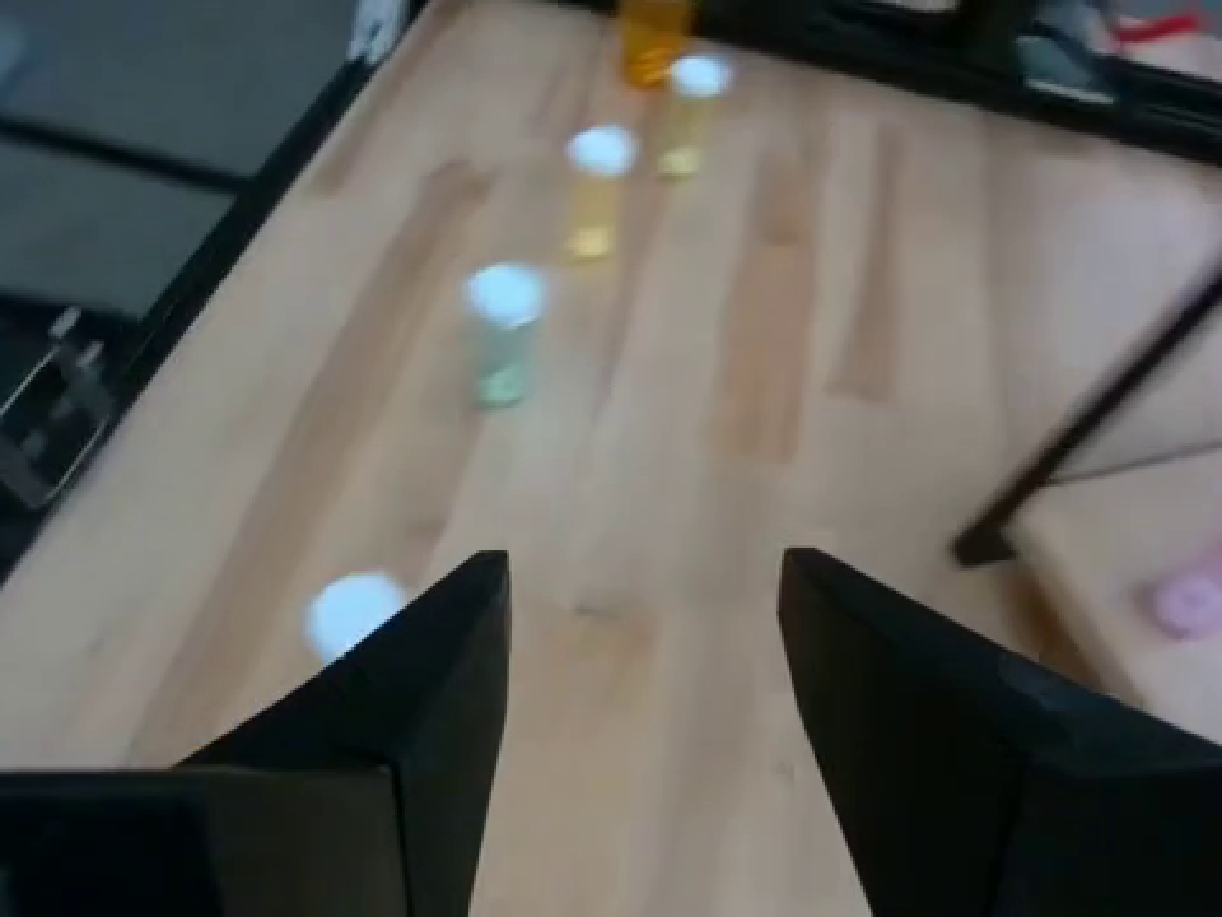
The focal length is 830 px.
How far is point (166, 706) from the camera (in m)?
0.268
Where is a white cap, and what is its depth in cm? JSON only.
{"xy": [507, 291], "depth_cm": 31.1}
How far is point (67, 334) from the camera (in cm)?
30.2
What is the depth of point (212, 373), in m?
0.345
